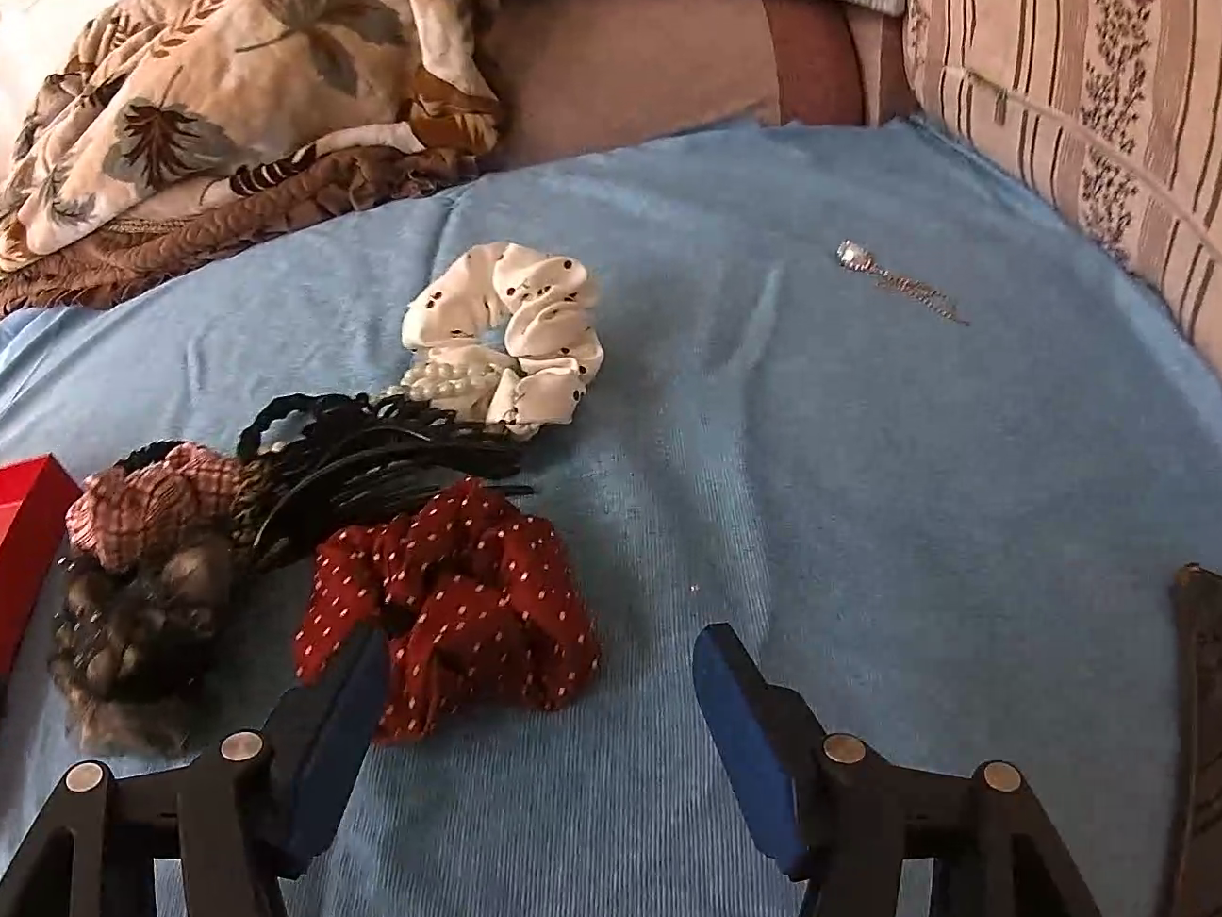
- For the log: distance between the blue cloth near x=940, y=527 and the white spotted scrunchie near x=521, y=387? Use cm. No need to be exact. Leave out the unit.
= 16
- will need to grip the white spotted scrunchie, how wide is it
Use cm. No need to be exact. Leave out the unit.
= 8
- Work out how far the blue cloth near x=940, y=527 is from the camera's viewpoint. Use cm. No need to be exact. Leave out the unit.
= 17
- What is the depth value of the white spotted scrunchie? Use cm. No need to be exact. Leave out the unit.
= 20
